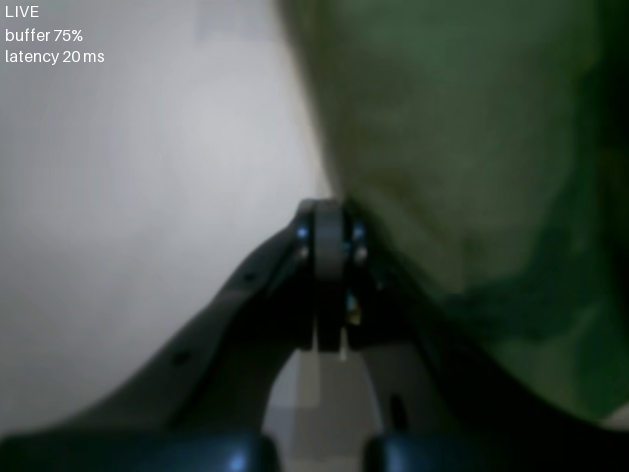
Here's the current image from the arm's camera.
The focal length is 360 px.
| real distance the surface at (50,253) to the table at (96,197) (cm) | 2.5 |
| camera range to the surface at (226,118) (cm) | 10.0 |
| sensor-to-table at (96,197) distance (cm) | 10.7 |
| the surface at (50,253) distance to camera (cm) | 11.2 |
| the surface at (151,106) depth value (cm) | 10.1 |
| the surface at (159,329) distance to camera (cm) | 11.1 |
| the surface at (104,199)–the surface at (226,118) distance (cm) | 4.4 |
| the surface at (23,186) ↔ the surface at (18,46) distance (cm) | 4.0 |
